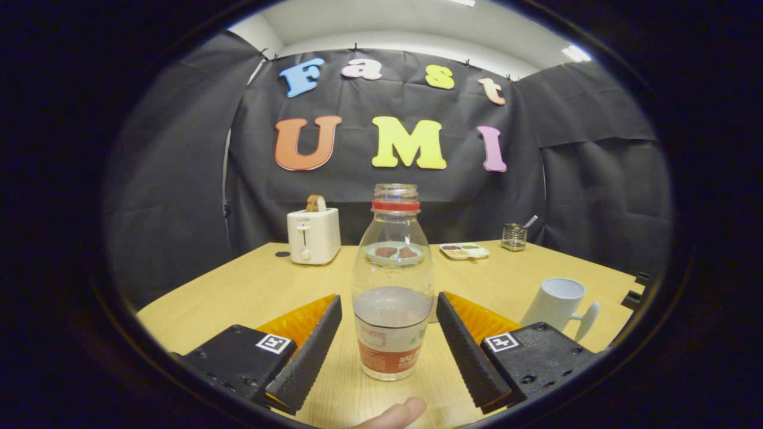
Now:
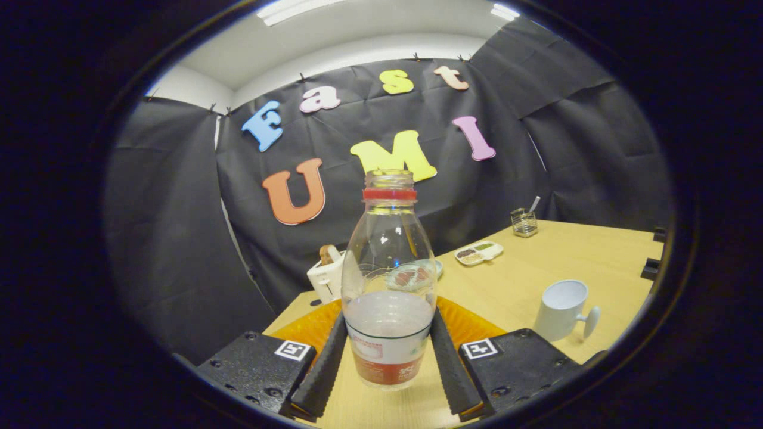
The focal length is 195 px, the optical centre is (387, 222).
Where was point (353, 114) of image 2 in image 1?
[388, 91]
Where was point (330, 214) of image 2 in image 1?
[330, 170]
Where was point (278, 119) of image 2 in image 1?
[317, 74]
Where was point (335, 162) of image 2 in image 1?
[354, 125]
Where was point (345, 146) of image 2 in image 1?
[369, 115]
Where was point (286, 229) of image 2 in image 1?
[280, 172]
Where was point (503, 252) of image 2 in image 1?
[488, 256]
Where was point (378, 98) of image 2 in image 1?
[417, 84]
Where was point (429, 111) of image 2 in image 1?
[459, 111]
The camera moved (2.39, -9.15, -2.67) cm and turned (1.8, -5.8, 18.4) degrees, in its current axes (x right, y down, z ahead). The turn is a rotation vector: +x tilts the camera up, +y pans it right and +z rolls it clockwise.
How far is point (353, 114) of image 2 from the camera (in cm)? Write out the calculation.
In image 1: (388, 91)
Lens distortion: too large to triangulate
Depth ≈ 83.3 cm
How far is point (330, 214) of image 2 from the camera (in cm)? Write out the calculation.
In image 1: (330, 170)
Lens distortion: too large to triangulate
Depth ≈ 82.5 cm
